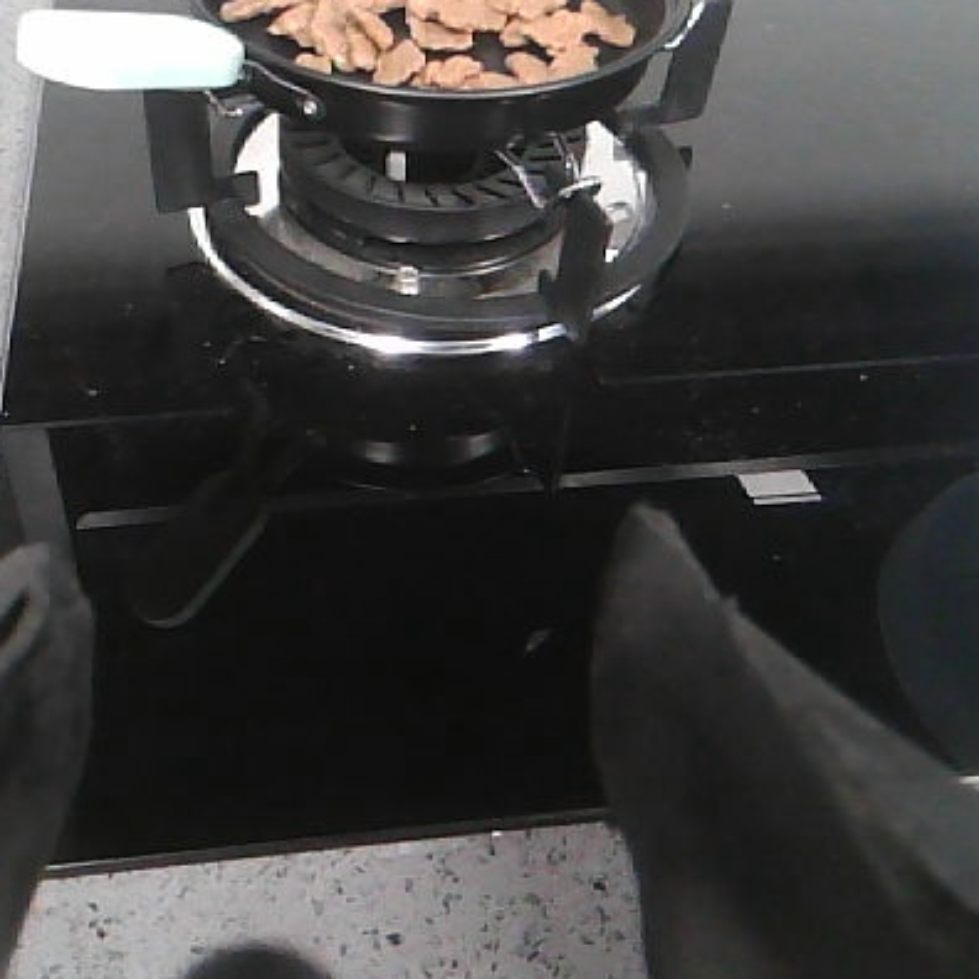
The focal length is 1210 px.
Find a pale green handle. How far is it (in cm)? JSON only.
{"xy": [95, 50], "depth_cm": 29.2}
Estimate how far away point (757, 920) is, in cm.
8.6
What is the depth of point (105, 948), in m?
0.265
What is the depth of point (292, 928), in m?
0.269
